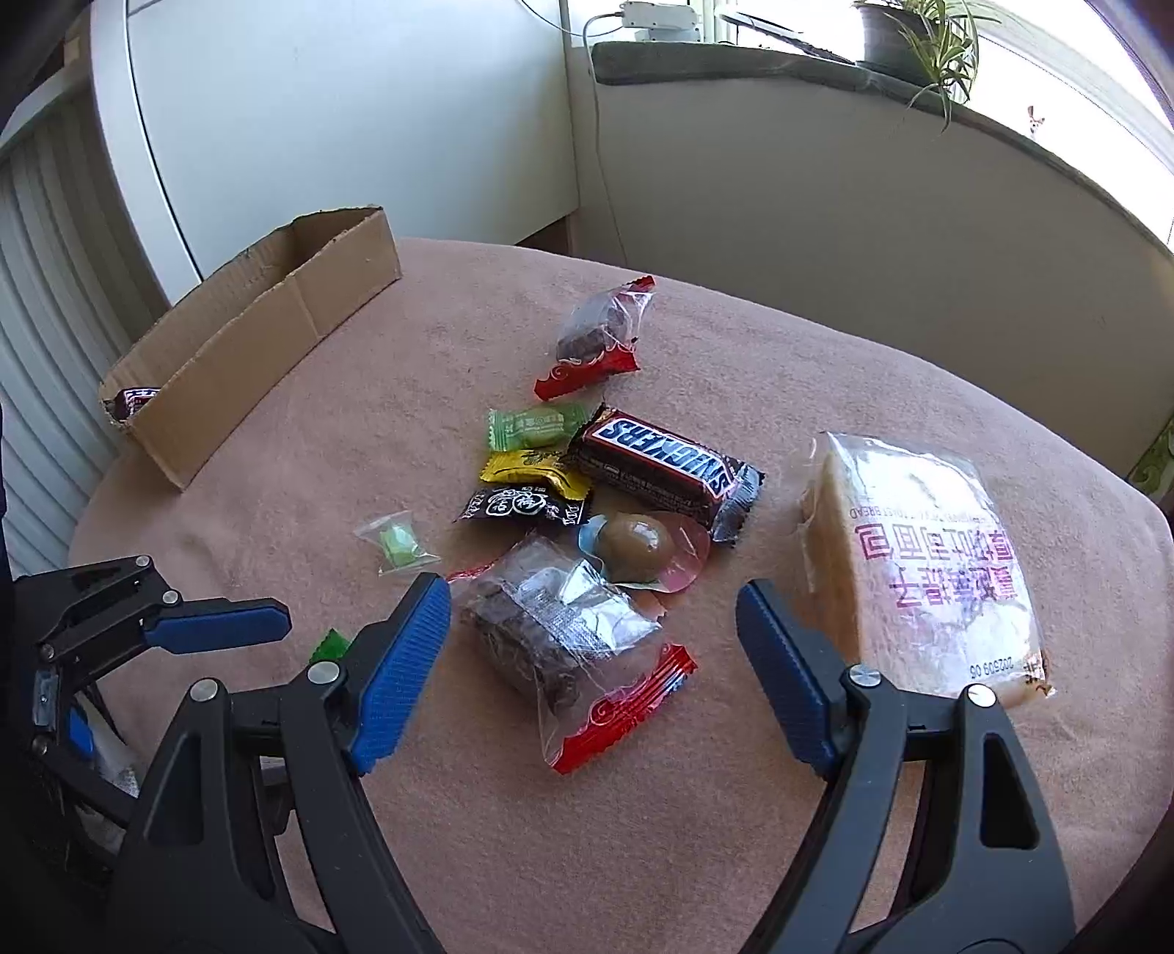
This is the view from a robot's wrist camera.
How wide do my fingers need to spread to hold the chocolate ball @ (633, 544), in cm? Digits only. 2.7
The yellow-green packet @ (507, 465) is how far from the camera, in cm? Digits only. 18.4
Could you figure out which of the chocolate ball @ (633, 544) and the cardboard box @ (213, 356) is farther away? cardboard box
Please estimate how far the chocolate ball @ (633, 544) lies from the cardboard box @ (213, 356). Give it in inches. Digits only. 10.3
